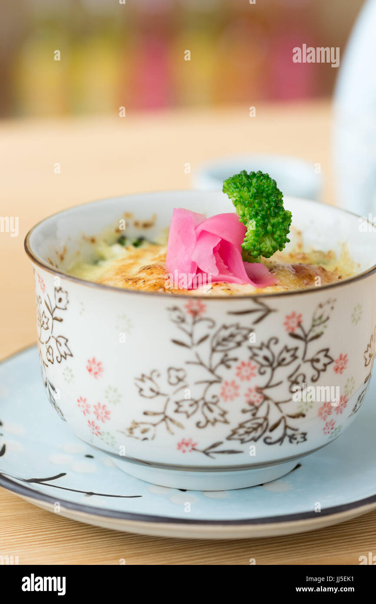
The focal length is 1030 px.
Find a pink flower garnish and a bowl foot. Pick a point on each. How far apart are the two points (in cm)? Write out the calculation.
Pink flower garnish: pixel (210, 251), depth ≈ 32.0 cm
Bowl foot: pixel (204, 476), depth ≈ 30.1 cm
Difference across the image ≈ 6.7 cm
Depth difference = 32.0 - 30.1 = 1.9 cm
Distance = √(difference across the image² + depth difference²) = √(6.7² + 1.9²) = 7.0 cm
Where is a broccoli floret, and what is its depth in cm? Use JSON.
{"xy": [259, 213], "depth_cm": 32.3}
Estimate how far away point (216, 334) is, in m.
0.28
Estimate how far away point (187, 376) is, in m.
0.28
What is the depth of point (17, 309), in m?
0.46
